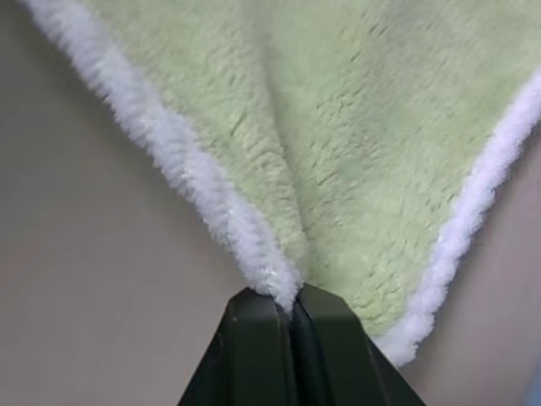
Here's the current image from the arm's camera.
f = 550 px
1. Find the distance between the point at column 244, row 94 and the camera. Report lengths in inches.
Approximately 4in
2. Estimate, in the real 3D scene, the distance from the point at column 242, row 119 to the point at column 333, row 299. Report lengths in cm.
Approximately 4cm
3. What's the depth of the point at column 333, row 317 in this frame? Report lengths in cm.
Approximately 8cm
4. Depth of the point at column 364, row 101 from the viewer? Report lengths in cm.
Approximately 12cm
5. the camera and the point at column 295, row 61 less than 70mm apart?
No
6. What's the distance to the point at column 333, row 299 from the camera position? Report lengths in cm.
Approximately 9cm
